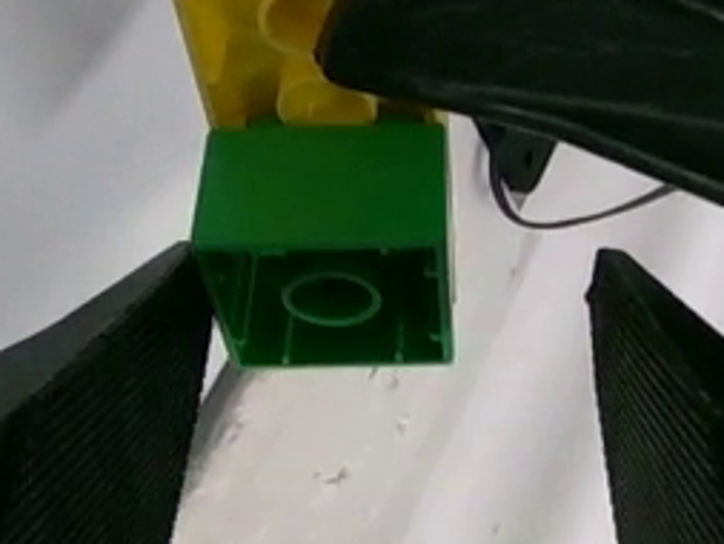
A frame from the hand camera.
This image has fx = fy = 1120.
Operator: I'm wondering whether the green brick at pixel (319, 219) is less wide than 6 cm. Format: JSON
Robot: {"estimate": true}
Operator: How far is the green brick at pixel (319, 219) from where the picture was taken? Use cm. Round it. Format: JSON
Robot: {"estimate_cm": 13}
